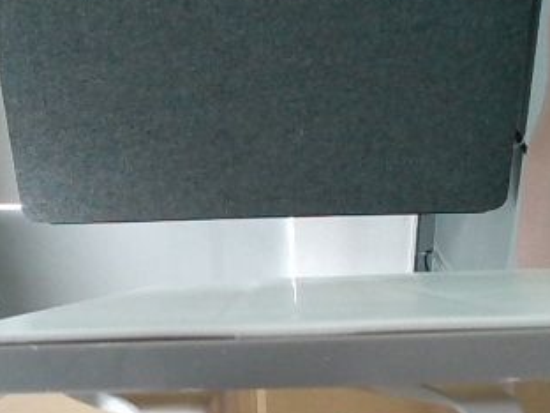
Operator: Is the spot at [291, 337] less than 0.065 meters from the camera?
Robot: No.
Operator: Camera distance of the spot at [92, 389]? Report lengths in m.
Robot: 0.141 meters.
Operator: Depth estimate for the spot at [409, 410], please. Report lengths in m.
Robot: 0.217 meters.
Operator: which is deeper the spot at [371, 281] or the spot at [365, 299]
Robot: The spot at [371, 281].
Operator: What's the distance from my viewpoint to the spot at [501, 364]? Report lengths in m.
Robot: 0.144 meters.
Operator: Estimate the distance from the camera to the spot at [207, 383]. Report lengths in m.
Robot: 0.143 meters.
